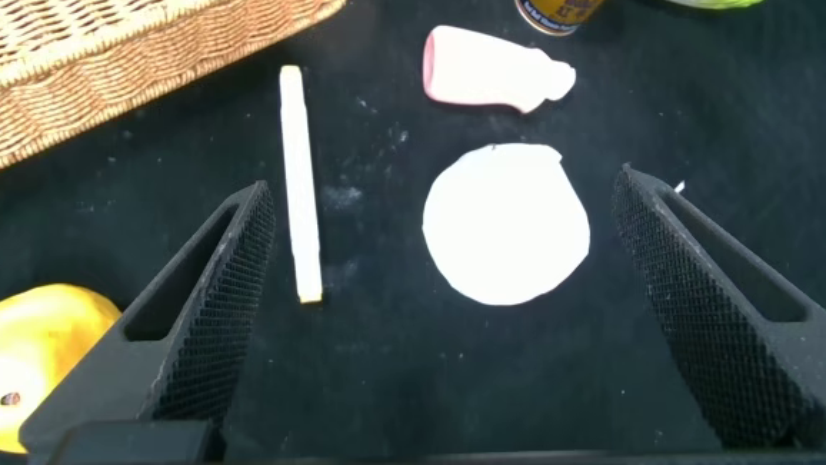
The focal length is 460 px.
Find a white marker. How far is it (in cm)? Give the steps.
Pixel: (295, 130)
Edge pixels: (288, 66), (310, 301)
Size in pixels = sqrt((310 - 288)^2 + (301 - 66)^2) = 236 px
Real size ≈ 15.1 cm
Distance = focal length * real size / size in pixels = 460 * 15.1 / 236 = 29.4 cm
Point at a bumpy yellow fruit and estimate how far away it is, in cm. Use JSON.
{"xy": [29, 338], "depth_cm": 17.3}
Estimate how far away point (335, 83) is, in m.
0.32
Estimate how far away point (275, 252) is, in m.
0.28
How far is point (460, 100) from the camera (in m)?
0.33
